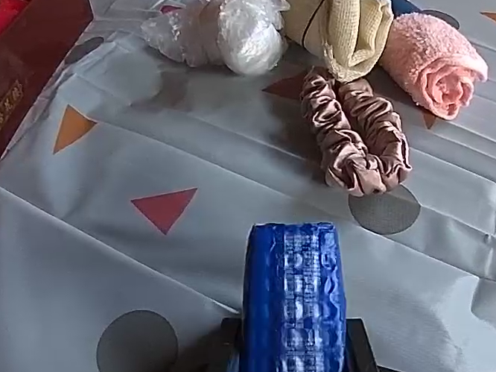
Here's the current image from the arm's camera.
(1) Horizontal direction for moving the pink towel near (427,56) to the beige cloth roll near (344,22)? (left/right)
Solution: left
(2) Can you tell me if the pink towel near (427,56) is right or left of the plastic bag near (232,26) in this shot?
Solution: right
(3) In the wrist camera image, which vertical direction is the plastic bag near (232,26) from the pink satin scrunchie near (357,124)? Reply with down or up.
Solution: up
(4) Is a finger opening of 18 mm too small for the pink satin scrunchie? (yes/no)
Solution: Yes
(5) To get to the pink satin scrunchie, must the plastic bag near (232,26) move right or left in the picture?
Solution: right
